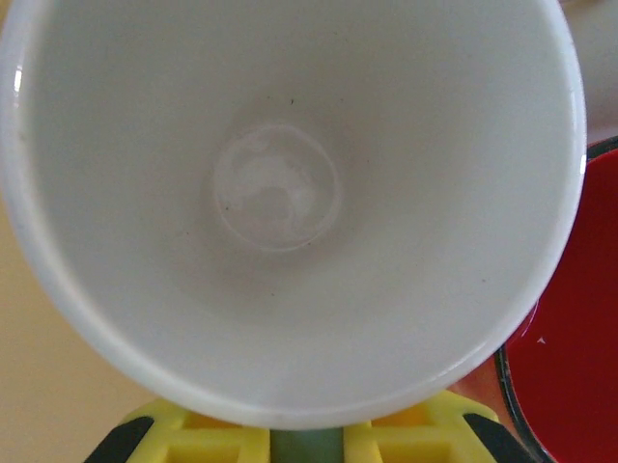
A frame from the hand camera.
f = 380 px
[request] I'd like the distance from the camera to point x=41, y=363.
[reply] About 13.7 centimetres
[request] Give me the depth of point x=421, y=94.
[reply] About 8.4 centimetres
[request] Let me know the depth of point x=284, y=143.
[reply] About 13.9 centimetres
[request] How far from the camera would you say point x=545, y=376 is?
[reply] About 13.9 centimetres
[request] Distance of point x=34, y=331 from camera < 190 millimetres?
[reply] Yes
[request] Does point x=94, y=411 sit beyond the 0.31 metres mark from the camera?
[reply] No
